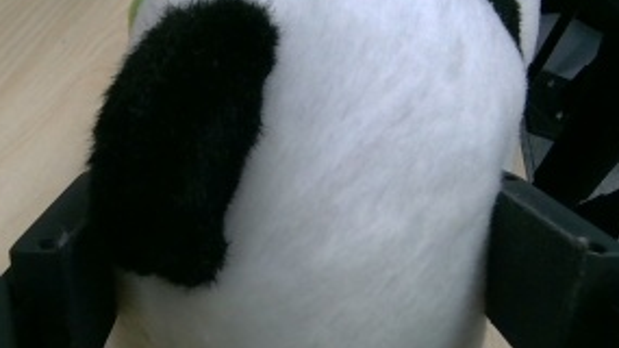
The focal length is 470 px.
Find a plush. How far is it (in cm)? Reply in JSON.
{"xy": [305, 135], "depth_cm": 6.7}
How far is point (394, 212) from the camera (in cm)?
6.9
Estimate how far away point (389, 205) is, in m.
0.07
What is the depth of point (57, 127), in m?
0.23
